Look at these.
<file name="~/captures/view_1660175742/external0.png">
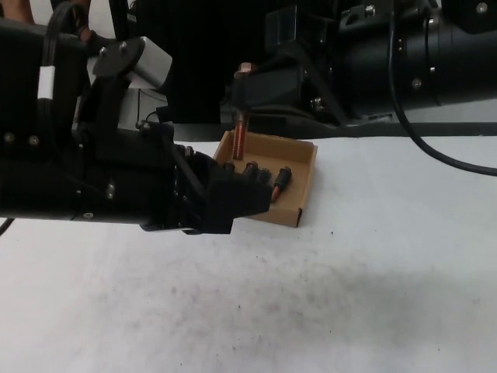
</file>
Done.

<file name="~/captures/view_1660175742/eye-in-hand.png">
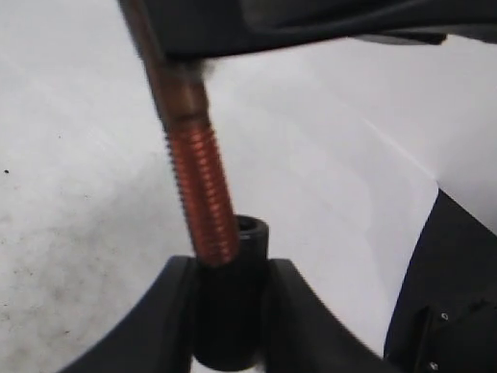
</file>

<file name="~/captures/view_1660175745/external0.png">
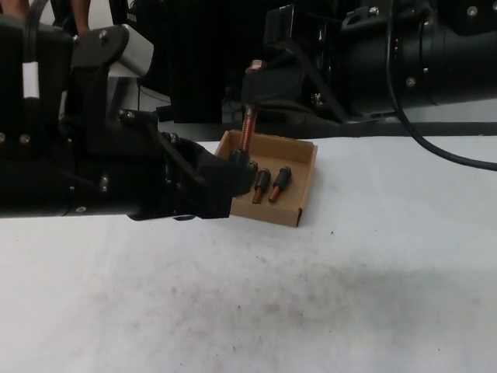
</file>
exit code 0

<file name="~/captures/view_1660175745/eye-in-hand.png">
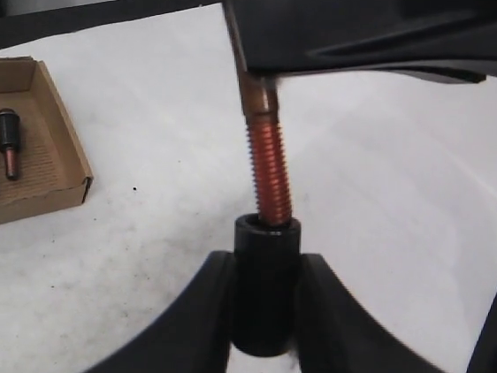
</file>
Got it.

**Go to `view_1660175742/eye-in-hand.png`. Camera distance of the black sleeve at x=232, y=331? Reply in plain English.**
The camera is 11.2 cm from the black sleeve at x=232, y=331.

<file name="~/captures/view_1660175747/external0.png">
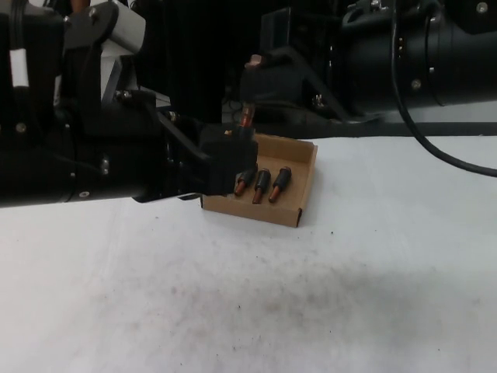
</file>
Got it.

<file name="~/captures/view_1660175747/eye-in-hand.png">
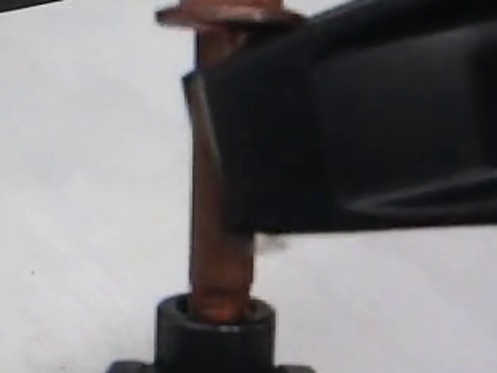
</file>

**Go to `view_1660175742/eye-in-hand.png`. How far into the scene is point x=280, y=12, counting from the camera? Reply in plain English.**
The camera is 7.1 cm from point x=280, y=12.

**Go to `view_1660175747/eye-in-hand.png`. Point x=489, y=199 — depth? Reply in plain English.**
About 10.1 cm from the camera.

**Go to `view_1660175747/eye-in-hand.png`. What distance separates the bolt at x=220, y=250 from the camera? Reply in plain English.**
Roughly 11.0 cm from the viewpoint.

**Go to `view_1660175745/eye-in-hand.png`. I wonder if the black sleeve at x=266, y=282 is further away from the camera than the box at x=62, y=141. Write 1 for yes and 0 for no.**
0

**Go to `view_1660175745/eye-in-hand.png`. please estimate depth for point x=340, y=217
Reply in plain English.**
52.3 cm, roughly.

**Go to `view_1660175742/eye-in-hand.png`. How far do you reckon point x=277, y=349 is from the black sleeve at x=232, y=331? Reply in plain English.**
Approximately 1.7 cm.

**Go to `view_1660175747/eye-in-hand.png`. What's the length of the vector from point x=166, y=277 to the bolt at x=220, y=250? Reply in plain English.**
roughly 41.9 cm

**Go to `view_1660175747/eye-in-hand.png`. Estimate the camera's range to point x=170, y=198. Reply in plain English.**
The camera is 58.1 cm from point x=170, y=198.

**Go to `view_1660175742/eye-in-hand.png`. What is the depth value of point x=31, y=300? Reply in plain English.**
Approximately 34.5 cm.

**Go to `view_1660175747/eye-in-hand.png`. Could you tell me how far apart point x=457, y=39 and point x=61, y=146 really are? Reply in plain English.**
Somewhere around 49.3 cm.

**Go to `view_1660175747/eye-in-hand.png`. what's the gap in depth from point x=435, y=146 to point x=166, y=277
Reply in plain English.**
That's about 42.1 cm.

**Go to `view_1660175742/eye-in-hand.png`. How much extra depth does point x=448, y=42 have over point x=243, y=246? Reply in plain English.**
Roughly 50.9 cm.

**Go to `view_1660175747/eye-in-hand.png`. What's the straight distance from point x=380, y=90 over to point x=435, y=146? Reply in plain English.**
Straight line: 1.0 cm.

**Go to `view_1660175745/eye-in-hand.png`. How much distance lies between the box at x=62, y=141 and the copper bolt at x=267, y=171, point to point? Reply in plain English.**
The distance is about 35.5 cm.

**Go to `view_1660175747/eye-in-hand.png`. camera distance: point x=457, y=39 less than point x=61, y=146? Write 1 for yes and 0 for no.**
1

